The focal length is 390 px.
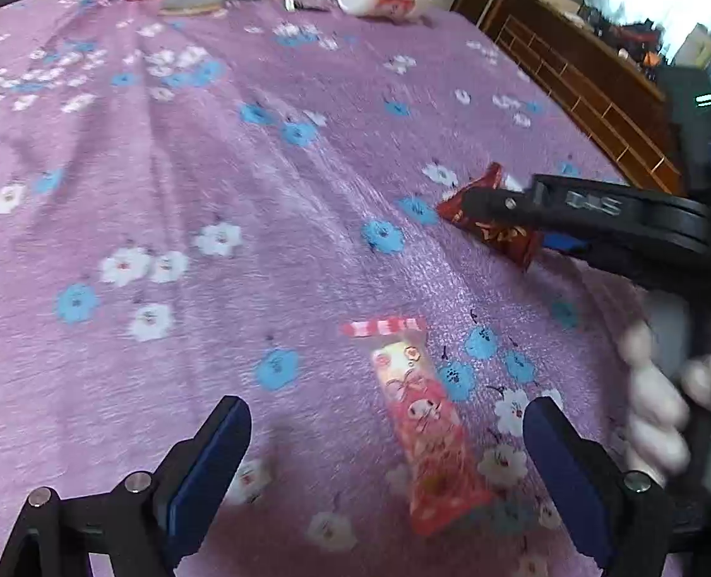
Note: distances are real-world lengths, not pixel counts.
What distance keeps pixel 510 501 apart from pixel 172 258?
0.647 feet

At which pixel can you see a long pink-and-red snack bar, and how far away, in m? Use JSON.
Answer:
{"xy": [429, 425], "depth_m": 0.163}

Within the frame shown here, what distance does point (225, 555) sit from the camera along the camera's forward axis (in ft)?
0.370

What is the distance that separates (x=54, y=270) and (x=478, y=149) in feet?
1.029

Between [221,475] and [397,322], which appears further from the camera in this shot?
[397,322]

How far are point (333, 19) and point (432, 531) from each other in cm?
51.4

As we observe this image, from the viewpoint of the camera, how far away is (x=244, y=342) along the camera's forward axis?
163 mm

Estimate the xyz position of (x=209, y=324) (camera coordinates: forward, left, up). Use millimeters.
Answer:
(163, 64, -16)

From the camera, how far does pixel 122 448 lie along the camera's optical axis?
0.123m

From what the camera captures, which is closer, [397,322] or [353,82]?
[397,322]

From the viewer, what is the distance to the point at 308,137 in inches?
9.36

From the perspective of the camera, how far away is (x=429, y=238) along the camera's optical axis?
0.223 meters

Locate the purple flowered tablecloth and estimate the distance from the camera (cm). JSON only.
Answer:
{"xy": [170, 185], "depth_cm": 19.6}

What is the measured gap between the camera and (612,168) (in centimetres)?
35.9

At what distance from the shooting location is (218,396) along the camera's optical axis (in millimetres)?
147

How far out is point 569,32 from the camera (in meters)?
0.824

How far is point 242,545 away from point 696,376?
195 mm

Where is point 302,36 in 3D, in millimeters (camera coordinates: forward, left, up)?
(346, 61, 265)

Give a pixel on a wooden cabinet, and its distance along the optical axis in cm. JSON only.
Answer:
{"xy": [580, 59], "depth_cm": 81.3}

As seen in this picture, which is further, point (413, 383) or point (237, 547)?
point (413, 383)
